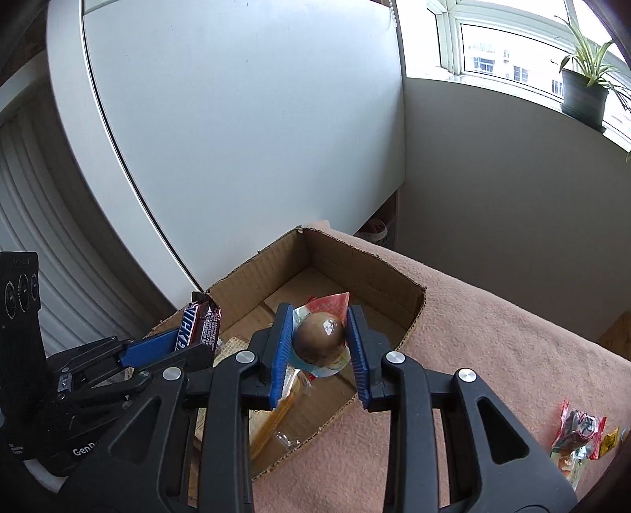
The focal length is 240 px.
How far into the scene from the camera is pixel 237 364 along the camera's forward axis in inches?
2.84

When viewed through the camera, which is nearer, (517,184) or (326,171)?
(326,171)

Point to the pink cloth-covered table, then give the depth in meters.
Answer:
(493,355), 0.179 meters

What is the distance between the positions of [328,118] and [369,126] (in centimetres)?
13.7

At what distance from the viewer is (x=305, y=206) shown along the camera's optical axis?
1.285 ft

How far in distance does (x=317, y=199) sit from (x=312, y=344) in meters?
0.329

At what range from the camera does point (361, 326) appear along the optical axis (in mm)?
98

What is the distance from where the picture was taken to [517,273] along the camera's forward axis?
561mm

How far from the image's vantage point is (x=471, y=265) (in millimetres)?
682

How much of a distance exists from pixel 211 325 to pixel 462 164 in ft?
2.138

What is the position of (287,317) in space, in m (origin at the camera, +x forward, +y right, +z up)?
(0.107, -0.014, -0.031)

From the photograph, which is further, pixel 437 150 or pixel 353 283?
pixel 437 150

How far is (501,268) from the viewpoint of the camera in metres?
0.601

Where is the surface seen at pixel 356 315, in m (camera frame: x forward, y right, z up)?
(0.106, 0.018, -0.030)

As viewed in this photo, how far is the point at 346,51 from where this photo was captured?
1.036 ft

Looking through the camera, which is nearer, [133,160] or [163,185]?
[133,160]

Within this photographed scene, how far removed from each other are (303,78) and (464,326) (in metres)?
0.374

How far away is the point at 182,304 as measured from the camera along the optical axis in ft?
0.846
